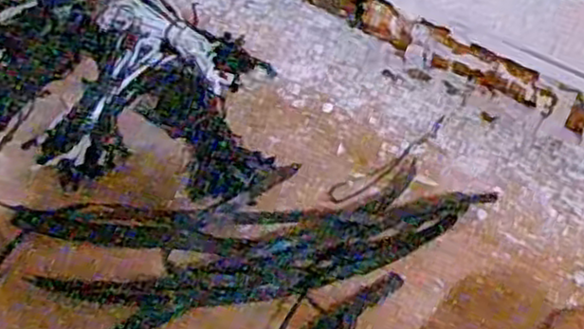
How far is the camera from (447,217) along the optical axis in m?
0.565

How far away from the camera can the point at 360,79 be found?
0.675 meters

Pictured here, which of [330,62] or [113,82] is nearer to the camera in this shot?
[113,82]

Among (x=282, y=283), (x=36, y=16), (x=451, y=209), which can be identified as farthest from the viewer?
(x=36, y=16)

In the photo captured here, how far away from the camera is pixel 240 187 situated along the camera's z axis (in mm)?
572

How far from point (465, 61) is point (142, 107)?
28.8 centimetres

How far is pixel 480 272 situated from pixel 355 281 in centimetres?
9.5

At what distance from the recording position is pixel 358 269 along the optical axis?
529 mm

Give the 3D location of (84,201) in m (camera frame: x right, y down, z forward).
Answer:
(-0.152, 0.028, 0.551)

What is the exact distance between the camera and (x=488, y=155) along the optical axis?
0.610m

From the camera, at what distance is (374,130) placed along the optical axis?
627 millimetres

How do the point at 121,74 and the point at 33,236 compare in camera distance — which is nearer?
the point at 33,236

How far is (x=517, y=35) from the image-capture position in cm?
63.4

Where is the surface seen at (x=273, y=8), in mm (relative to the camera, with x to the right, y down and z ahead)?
(-17, -159, 742)

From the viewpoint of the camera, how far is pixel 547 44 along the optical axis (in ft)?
2.054

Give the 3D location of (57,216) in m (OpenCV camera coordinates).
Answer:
(-0.169, 0.038, 0.543)

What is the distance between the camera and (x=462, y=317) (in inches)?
20.06

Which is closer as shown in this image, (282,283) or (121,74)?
(282,283)

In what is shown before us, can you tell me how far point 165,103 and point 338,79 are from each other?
0.536 feet

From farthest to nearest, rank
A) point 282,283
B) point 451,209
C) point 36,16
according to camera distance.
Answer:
point 36,16
point 451,209
point 282,283

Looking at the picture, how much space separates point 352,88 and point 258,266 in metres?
0.216

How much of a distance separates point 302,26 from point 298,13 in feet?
0.067

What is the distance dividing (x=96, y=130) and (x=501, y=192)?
1.072 ft
